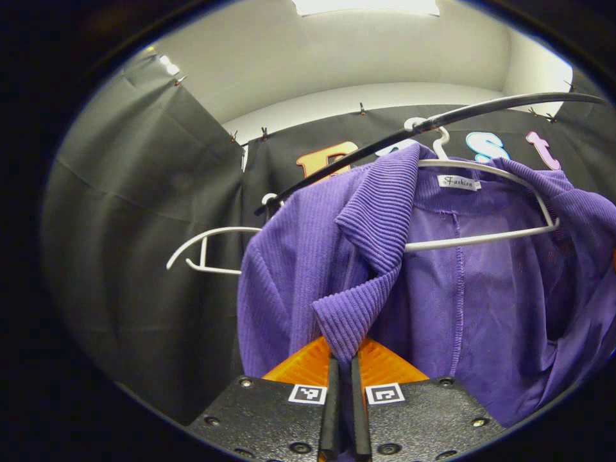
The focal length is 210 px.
Is the purple ribbed cardigan located at <323, 256> less than 3 inches from the camera? True or false? -> False
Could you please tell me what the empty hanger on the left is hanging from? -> The empty hanger is hanging from the dark rail.
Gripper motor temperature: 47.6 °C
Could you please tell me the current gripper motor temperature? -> The gripper motor temperature is 47.6 °C.
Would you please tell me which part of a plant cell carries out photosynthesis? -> Photosynthesis takes place in the chloroplasts.
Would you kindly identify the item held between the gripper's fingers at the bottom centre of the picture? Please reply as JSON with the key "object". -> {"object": "garment"}
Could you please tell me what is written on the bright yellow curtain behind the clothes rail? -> The curtain behind the rail is actually black or dark grey rather than bright yellow, and it has colourful letters in front of it.
